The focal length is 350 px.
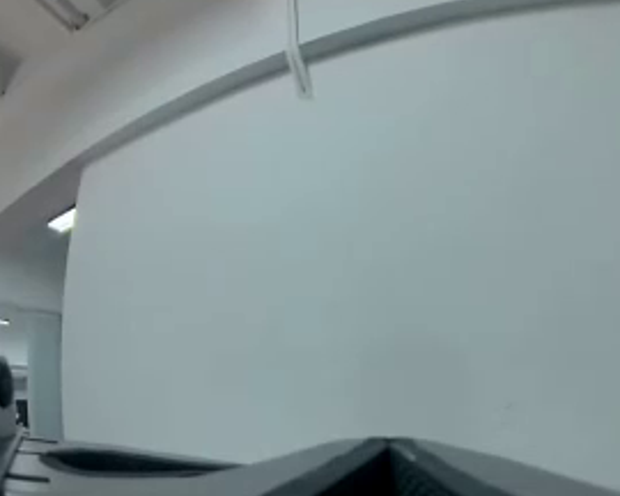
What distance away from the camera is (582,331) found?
20.33 inches

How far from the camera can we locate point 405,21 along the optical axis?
89.2cm

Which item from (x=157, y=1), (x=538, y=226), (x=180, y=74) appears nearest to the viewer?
(x=538, y=226)

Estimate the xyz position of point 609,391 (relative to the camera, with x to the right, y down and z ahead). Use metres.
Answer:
(0.539, 0.269, 0.460)

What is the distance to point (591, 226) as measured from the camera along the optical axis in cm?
56.2

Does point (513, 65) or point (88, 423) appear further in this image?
point (88, 423)

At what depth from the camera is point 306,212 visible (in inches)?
33.71

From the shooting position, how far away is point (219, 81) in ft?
3.633

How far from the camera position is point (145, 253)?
3.485 feet

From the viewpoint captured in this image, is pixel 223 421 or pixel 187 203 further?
pixel 187 203

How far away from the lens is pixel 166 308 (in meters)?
0.961

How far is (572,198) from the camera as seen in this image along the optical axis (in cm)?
59.5

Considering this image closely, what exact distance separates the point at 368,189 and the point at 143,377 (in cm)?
79.1

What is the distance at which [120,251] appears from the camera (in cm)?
112.2

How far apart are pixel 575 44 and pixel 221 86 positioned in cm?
107.6

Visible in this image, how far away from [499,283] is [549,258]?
0.387ft

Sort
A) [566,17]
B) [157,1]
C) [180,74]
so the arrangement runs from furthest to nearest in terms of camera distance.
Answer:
1. [157,1]
2. [180,74]
3. [566,17]

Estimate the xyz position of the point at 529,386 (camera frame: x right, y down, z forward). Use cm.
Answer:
(39.8, 26.2, 53.3)

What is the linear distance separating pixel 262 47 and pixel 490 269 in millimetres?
966

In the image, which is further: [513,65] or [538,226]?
[513,65]

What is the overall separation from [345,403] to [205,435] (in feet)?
1.231

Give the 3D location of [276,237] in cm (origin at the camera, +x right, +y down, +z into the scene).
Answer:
(-8.2, -2.5, 87.0)

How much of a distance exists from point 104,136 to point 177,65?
39.6cm
